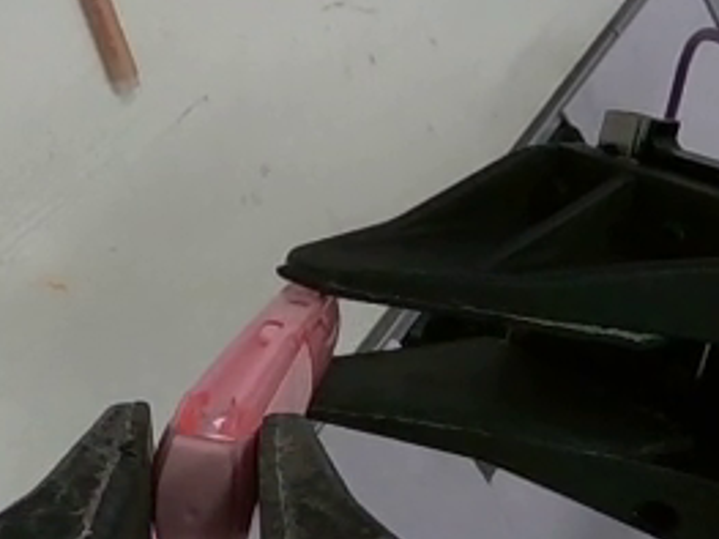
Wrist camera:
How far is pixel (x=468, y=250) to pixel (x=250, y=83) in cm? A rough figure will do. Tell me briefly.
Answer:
Close to 33 cm.
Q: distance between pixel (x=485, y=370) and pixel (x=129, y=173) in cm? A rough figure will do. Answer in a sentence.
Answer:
The distance is about 29 cm.
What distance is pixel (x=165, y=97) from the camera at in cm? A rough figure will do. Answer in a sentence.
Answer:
It's about 50 cm away.
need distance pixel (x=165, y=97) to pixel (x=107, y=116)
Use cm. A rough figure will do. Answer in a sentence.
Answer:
It's about 3 cm.
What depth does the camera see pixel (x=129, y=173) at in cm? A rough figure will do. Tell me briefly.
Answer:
Depth: 48 cm.
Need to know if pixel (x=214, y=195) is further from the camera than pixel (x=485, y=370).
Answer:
Yep.
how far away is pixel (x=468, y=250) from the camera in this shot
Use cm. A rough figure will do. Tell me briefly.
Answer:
Roughly 22 cm.
